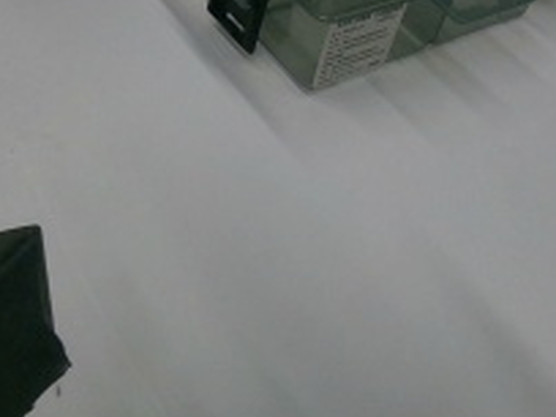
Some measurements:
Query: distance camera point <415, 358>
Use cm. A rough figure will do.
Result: About 16 cm
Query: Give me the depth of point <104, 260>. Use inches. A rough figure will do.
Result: About 6 in
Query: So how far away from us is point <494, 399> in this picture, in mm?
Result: About 156 mm
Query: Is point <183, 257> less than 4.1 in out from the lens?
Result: Nope
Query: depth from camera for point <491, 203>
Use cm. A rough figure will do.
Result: About 20 cm
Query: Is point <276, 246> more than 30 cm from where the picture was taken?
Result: Nope
